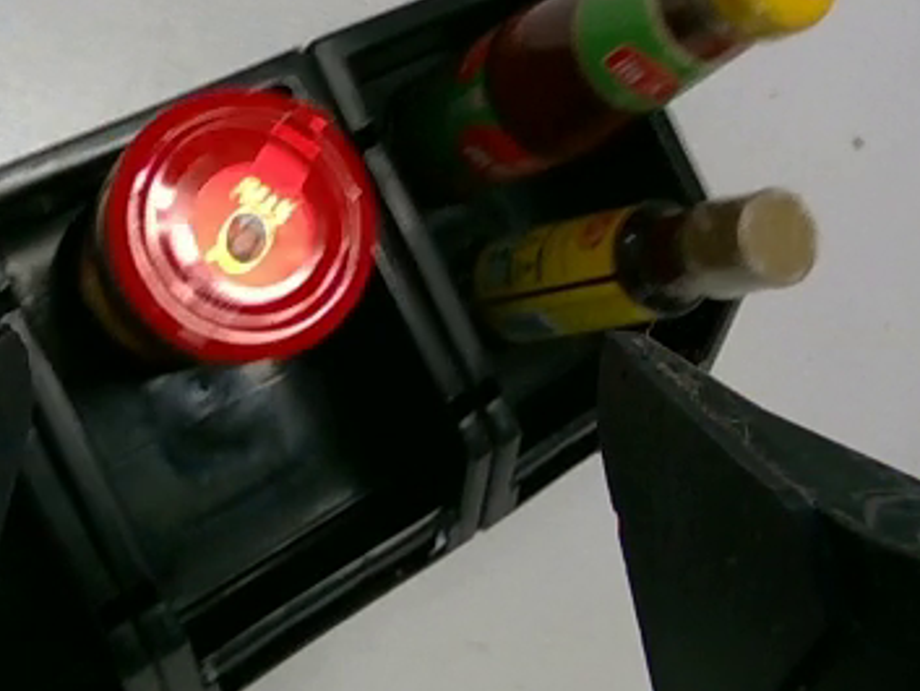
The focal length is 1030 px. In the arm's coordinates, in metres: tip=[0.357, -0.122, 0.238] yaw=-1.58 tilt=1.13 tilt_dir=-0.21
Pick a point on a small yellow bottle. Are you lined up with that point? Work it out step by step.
Small yellow bottle: at (639, 264)
Going straight down, the gripper lands at: (77, 404)
Offset right in the picture ≈ 0.151 m
Offset up in the picture ≈ 0.041 m
Picture right, in the arm's axes = (cos(yaw), sin(yaw)) = (cos(-1.58), sin(-1.58)) = (-0.009, -1.000)
Picture up, in the arm's axes = (-sin(yaw), cos(yaw)) = (1.000, -0.009)
Move = offset right × picture right + offset up × picture up = 0.151 × (-0.009, -1.000) + 0.041 × (1.000, -0.009) = (0.040, -0.151) m
Target = tip + move = (0.357, -0.122) + (0.040, -0.151) = (0.397, -0.273) m
Length of the move = √(0.040² + (-0.151)²) = 0.156 m
Lined up (within 0.02 m)? 0.156 ≥ 0.02, so no
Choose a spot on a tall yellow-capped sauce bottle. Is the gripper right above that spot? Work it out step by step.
Tall yellow-capped sauce bottle: at (613, 43)
Going straight down, the gripper lands at: (77, 404)
Offset right in the picture ≈ 0.118 m
Offset up in the picture ≈ 0.095 m
Picture right, in the arm's axes = (cos(yaw), sin(yaw)) = (cos(-1.58), sin(-1.58)) = (-0.009, -1.000)
Picture up, in the arm's axes = (-sin(yaw), cos(yaw)) = (1.000, -0.009)
Move = offset right × picture right + offset up × picture up = 0.118 × (-0.009, -1.000) + 0.095 × (1.000, -0.009) = (0.094, -0.119) m
Target = tip + move = (0.357, -0.122) + (0.094, -0.119) = (0.451, -0.241) m
Length of the move = √(0.094² + (-0.119)²) = 0.152 m
Lined up (within 0.02 m)? 0.152 ≥ 0.02, so no
